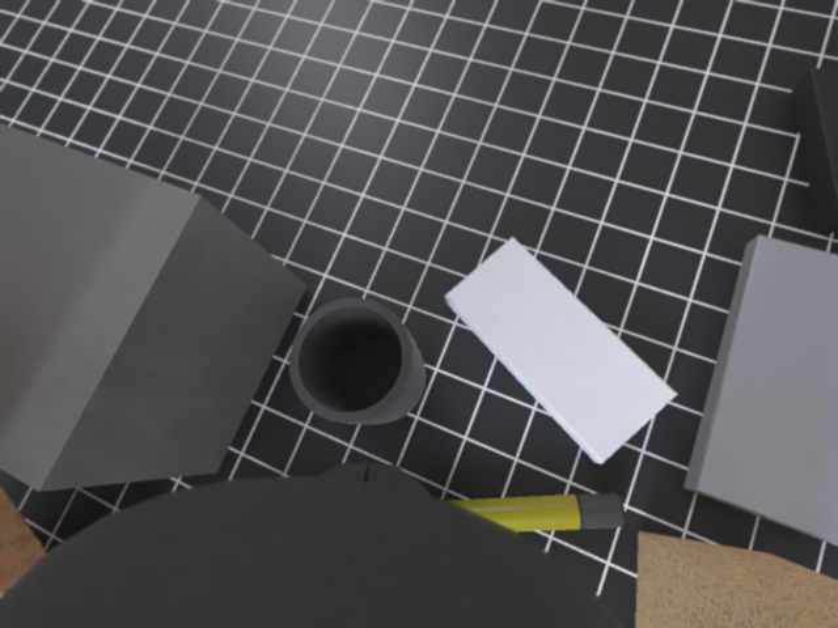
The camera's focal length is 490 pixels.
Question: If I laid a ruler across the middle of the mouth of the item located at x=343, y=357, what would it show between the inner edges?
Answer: 2.9 cm

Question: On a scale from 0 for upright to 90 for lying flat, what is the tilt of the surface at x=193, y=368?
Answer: 0 degrees

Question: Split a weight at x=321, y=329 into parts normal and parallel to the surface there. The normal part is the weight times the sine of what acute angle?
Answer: 1 degree

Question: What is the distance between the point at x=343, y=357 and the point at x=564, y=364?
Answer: 7.4 cm

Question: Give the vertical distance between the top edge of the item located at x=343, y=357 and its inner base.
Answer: 3.7 cm

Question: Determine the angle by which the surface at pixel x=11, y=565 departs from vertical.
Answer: 0 degrees

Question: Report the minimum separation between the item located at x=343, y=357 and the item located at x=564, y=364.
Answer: 1.8 cm

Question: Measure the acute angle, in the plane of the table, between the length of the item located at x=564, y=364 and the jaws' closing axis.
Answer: 48 degrees

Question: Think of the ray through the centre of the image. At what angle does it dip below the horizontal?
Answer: 73 degrees

